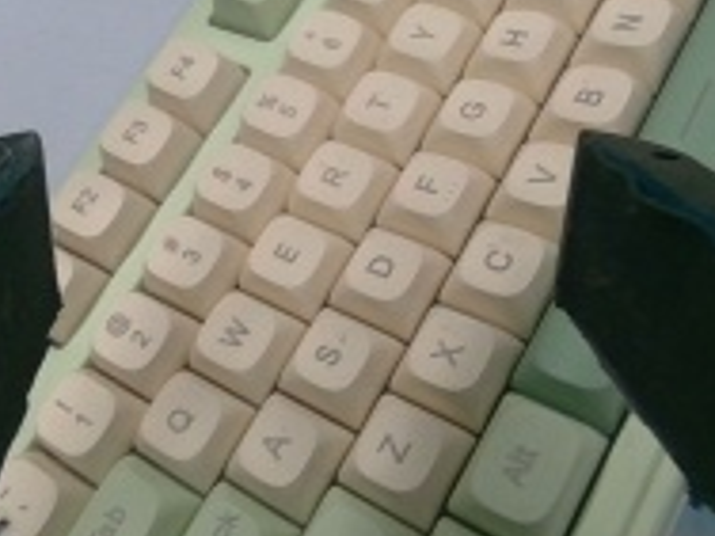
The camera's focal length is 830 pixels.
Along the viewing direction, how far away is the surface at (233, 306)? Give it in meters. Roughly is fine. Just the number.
0.16
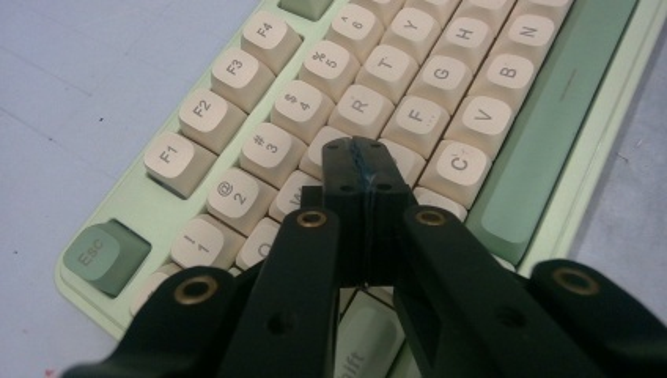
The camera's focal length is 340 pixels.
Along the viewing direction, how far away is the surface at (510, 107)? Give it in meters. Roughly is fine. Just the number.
0.11
